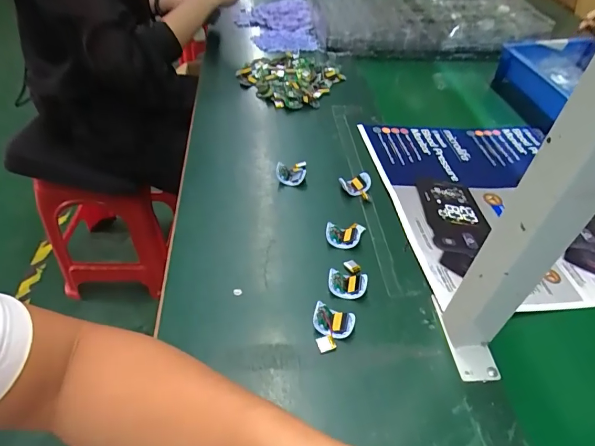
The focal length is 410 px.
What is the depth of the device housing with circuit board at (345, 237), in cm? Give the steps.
Opposite edges: (325, 229), (365, 229)
Actual size ≈ 5.1 cm
Size in pixels = 365 − 325 = 40 px
Depth = focal length × actual size / size in pixels = 410 × 5.1 / 40 = 52.3 cm
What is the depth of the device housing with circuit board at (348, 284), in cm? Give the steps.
Opposite edges: (328, 284), (367, 284)
Actual size ≈ 4.4 cm
Size in pixels = 367 − 328 = 39 px
Depth = focal length × actual size / size in pixels = 410 × 4.4 / 39 = 46.3 cm
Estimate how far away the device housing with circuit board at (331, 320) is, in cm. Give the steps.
Opposite edges: (313, 314), (353, 329)
Actual size ≈ 4.5 cm
Size in pixels = √((353 − 313)² + (329 − 314)²) = 43 px
Depth = focal length × actual size / size in pixels = 410 × 4.5 / 43 = 42.9 cm
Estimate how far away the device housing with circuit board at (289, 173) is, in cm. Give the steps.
Opposite edges: (275, 173), (306, 173)
Actual size ≈ 4.6 cm
Size in pixels = 306 − 275 = 31 px
Depth = focal length × actual size / size in pixels = 410 × 4.6 / 31 = 60.8 cm
